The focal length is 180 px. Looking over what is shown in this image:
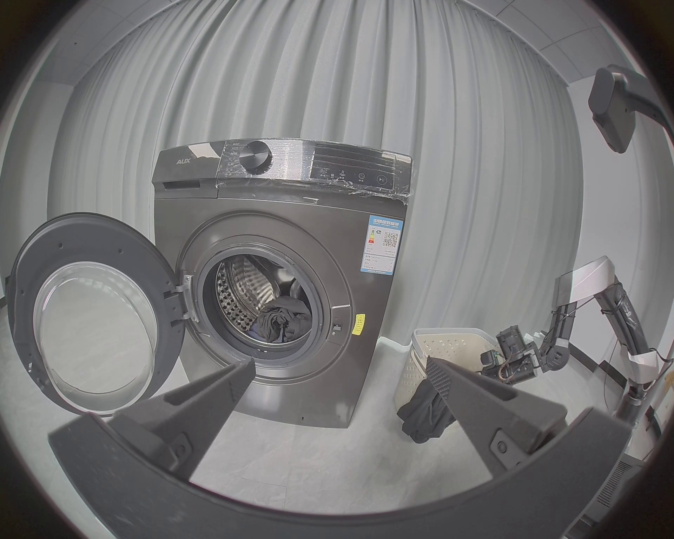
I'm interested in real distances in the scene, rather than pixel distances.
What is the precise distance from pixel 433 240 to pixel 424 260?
0.403 feet

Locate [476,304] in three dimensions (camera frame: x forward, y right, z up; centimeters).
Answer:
(104.3, 96.0, -24.0)

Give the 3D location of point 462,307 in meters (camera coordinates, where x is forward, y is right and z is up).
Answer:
(1.014, 0.815, -0.248)

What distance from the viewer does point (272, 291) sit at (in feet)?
2.25

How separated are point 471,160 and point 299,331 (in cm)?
117.1

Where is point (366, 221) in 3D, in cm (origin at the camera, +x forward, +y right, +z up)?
(33.4, 5.7, 9.0)

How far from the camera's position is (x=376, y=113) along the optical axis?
27.58 inches

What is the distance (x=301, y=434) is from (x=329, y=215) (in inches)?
28.01

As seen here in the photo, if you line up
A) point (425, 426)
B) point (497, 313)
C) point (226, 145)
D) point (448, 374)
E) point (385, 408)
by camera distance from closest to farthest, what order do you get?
point (448, 374) < point (226, 145) < point (425, 426) < point (385, 408) < point (497, 313)

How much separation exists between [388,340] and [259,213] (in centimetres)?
107.9

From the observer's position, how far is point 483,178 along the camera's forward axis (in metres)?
0.79

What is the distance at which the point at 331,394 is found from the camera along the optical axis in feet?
1.53

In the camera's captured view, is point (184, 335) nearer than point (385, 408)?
Yes

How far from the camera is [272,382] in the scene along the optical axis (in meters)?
0.46

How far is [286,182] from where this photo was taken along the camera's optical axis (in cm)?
30.8

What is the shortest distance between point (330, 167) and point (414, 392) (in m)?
0.72

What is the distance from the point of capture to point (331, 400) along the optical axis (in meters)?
0.47

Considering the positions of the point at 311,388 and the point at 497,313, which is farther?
the point at 497,313

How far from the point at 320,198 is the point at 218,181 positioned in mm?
214

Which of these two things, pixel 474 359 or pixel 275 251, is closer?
pixel 275 251

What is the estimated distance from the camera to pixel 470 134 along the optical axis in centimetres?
70.8

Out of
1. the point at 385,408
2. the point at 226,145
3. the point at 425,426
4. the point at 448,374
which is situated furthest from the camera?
the point at 385,408

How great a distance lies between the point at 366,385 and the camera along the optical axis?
764mm
